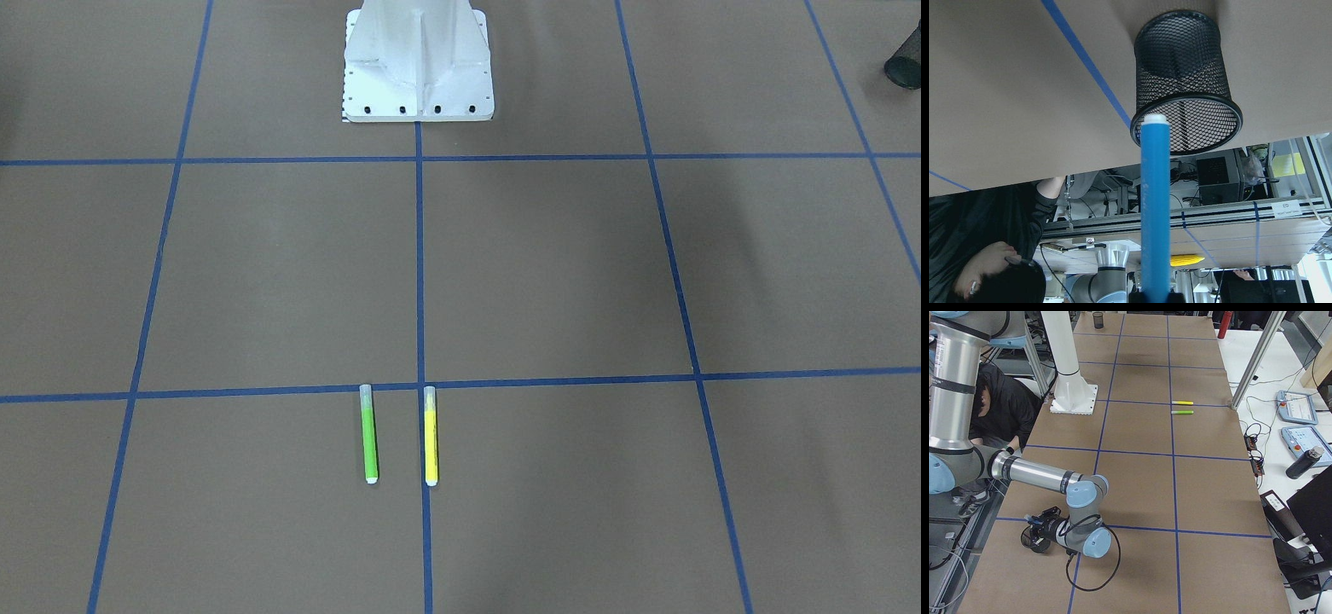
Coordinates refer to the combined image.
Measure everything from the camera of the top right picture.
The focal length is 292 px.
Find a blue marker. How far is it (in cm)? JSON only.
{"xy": [1154, 208], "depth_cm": 13.9}
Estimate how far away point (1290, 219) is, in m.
1.002
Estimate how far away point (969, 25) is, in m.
0.266
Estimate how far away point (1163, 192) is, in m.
0.139
